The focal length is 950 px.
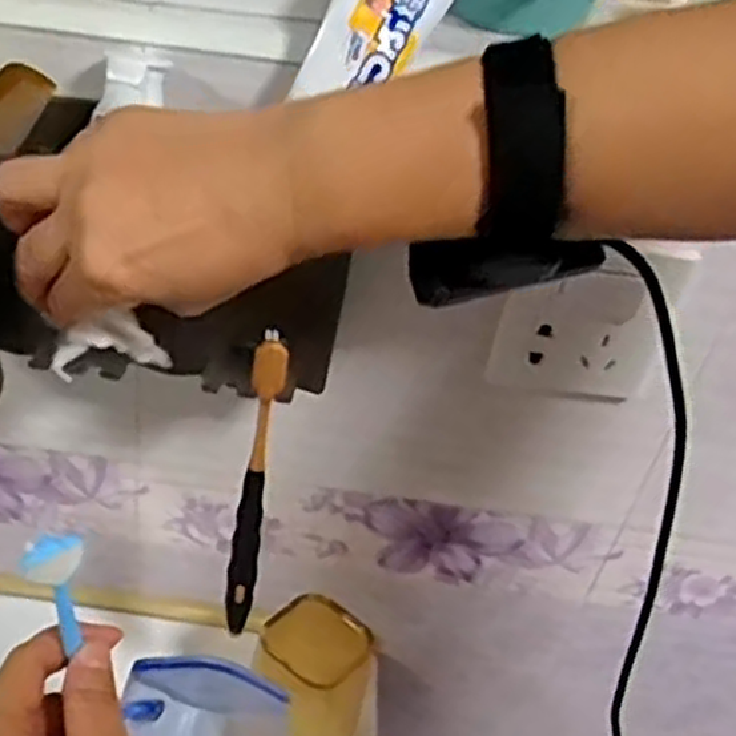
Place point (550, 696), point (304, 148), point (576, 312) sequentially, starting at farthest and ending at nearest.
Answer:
point (550, 696) > point (576, 312) > point (304, 148)

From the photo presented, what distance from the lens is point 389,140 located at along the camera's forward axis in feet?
1.07

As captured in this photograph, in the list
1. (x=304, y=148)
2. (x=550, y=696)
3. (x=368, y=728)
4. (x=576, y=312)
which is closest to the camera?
(x=304, y=148)

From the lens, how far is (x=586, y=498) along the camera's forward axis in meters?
0.58

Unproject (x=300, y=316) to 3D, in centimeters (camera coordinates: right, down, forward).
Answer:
(-3.3, -2.2, 44.1)

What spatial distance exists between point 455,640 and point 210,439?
24.0 cm

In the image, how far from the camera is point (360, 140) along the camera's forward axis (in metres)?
0.33

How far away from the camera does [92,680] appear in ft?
1.05

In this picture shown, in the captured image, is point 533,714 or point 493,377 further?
point 533,714

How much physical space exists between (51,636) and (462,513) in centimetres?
31.7

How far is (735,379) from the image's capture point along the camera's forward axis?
1.742 ft

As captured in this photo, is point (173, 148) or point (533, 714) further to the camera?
point (533, 714)

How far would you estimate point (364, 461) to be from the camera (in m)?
0.57

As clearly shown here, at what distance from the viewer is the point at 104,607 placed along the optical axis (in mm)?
634

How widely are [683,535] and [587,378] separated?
14.5cm

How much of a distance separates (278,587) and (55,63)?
0.35m

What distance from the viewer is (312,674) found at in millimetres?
512

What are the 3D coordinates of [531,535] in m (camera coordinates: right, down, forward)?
(0.101, 0.107, 0.606)

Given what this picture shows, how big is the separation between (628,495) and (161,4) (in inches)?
14.66

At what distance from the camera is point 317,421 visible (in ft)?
1.80

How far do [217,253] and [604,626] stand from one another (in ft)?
1.42

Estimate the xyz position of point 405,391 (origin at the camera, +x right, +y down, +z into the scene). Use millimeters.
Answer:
(19, 15, 538)
